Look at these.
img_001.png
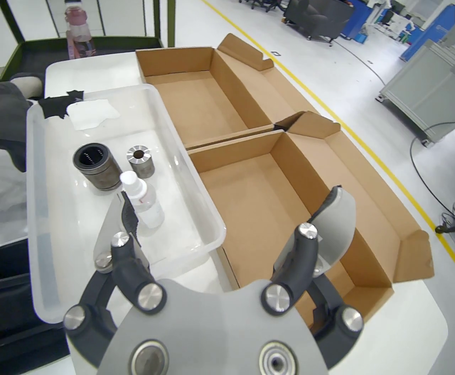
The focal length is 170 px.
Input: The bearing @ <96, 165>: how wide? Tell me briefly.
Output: About 2.0 inches across.
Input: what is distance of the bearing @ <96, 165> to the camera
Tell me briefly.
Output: 9.6 inches or so.
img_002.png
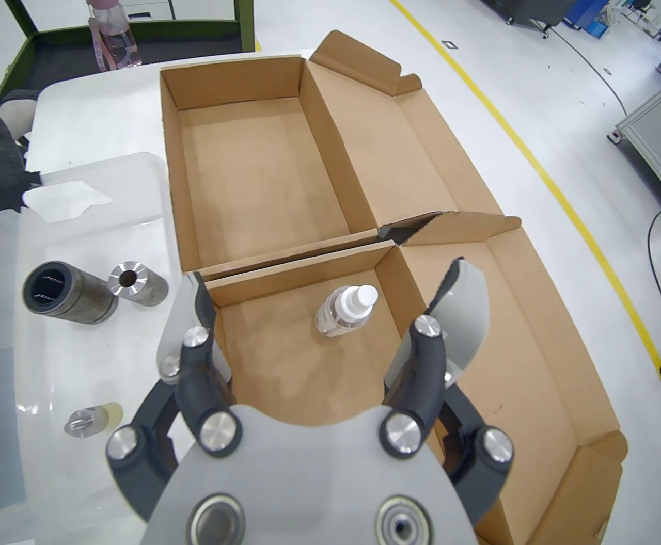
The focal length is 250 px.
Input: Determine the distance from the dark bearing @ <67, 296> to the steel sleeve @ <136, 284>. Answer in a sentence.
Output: That's roughly 2.2 inches.
